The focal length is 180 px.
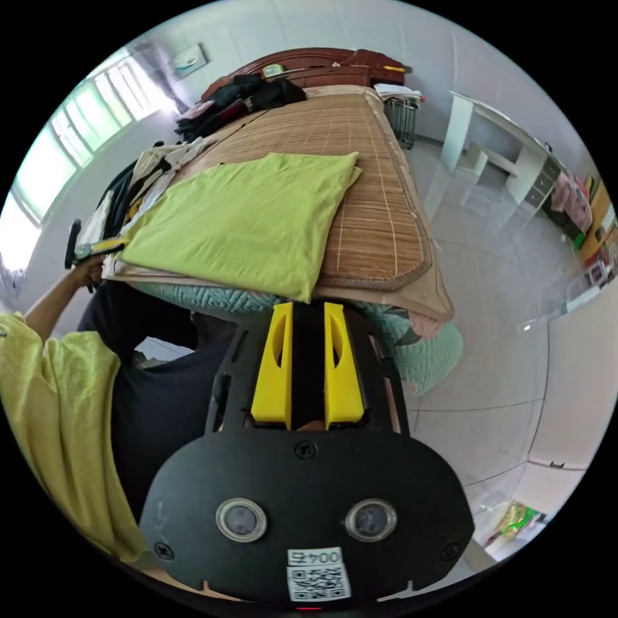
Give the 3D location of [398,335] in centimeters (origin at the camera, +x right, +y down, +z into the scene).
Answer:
(11.6, 3.0, 22.1)

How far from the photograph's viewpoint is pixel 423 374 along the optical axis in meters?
0.271

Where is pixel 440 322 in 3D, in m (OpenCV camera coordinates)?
(0.185, 0.015, 0.218)

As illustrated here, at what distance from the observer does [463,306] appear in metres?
0.704

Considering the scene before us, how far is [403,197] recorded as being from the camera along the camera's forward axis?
0.792 feet

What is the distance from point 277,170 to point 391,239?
30.9 centimetres

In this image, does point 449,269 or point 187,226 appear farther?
point 449,269

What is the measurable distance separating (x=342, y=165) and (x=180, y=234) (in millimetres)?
339

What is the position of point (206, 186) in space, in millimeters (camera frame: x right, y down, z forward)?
(-281, -341, 366)

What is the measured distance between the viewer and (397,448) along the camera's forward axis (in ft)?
0.140

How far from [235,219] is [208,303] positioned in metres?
0.142

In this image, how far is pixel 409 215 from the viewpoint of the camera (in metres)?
0.217

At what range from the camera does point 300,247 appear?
0.193 metres

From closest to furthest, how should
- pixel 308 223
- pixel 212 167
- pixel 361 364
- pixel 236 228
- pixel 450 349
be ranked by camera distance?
pixel 361 364 → pixel 308 223 → pixel 236 228 → pixel 450 349 → pixel 212 167

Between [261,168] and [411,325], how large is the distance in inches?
18.06

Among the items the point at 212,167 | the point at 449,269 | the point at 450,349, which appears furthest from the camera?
the point at 449,269

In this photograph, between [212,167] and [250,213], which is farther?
[212,167]

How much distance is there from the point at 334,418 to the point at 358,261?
172mm

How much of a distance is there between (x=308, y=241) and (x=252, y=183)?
0.860 ft

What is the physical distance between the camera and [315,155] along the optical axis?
1.089ft

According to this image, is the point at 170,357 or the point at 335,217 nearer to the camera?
the point at 335,217

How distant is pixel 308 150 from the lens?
36.7 centimetres

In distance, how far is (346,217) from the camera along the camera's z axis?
0.224 meters
